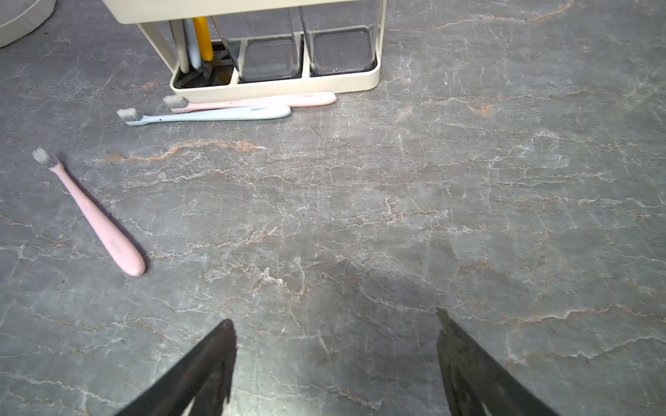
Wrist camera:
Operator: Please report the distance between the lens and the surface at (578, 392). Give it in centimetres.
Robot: 14.1 centimetres
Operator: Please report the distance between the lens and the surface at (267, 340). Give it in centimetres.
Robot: 16.4 centimetres
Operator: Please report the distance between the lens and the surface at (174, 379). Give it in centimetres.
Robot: 6.4 centimetres
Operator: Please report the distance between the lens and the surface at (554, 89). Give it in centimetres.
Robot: 23.9 centimetres
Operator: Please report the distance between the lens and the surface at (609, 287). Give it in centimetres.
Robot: 16.2 centimetres
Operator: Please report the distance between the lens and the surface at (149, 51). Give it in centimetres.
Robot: 31.6 centimetres
